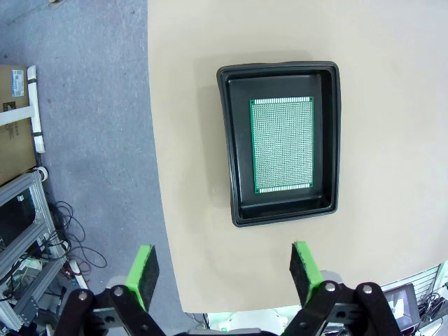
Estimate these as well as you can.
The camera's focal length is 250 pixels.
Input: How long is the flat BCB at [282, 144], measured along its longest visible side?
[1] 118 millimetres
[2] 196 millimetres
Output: [1] 118 millimetres
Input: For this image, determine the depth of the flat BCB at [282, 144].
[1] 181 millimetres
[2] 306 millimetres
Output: [2] 306 millimetres
